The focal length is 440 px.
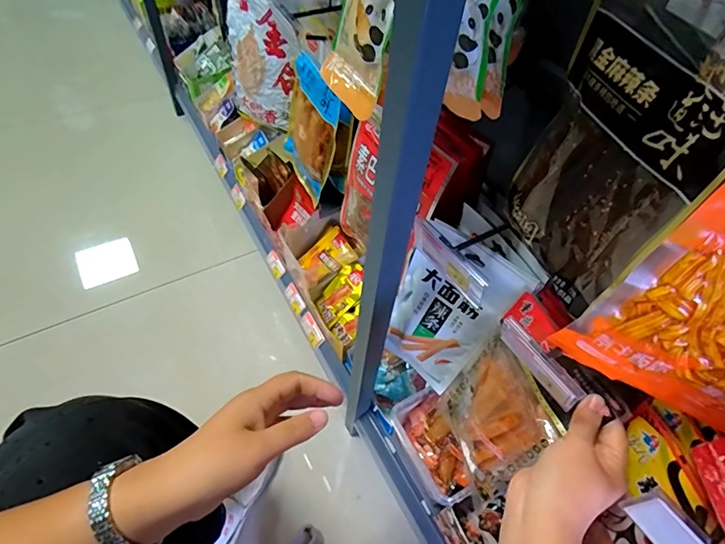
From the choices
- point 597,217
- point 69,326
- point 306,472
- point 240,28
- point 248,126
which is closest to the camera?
point 597,217

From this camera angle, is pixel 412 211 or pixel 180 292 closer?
pixel 412 211

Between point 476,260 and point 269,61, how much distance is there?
52.9cm

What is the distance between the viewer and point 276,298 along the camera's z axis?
1228mm

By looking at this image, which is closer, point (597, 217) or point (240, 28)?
point (597, 217)

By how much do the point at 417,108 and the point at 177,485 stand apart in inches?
11.74

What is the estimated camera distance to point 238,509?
2.317 ft

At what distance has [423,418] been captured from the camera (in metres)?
0.700

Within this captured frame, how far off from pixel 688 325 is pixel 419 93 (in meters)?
0.225

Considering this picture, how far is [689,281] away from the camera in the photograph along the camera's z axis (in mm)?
253

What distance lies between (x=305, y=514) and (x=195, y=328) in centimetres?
59.9

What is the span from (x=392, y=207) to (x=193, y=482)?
9.88 inches

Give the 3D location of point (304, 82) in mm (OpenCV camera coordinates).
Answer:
(-85, -278, 639)

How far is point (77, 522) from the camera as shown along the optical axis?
279 millimetres

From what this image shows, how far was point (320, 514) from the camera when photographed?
79.1 centimetres

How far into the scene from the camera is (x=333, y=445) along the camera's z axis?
0.840 meters

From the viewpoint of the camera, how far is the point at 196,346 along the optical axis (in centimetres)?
120.2

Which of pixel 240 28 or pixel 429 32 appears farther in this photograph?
pixel 240 28

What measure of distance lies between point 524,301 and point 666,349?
0.154 m

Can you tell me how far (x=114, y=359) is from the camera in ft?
3.640

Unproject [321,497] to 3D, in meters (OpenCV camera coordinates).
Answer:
(-0.075, 0.415, 0.805)

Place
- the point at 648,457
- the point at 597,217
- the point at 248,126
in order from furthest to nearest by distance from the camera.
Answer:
the point at 248,126
the point at 648,457
the point at 597,217

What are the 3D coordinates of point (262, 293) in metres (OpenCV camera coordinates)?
(-0.278, 0.059, 1.209)
